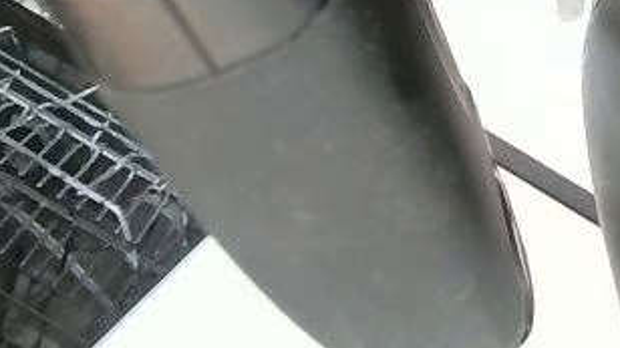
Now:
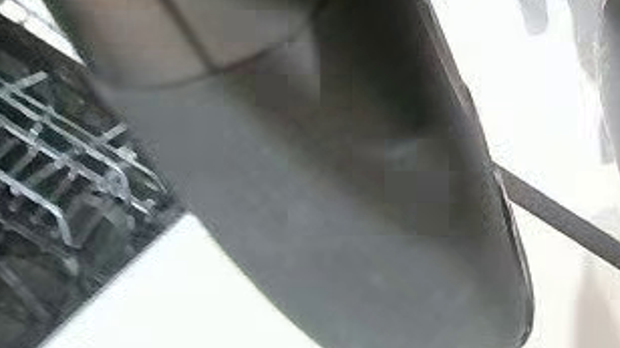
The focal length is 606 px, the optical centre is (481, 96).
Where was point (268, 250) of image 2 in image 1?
on the gripper
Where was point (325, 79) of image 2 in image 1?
on the gripper
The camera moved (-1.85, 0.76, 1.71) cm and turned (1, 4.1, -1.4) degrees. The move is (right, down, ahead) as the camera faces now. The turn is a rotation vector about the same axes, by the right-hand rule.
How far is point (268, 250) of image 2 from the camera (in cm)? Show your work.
Match in image 1: it moves with the camera, so can't triangulate
Depth ≈ 5.8 cm
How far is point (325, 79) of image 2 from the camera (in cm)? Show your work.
Match in image 1: it moves with the camera, so can't triangulate
Depth ≈ 4.9 cm
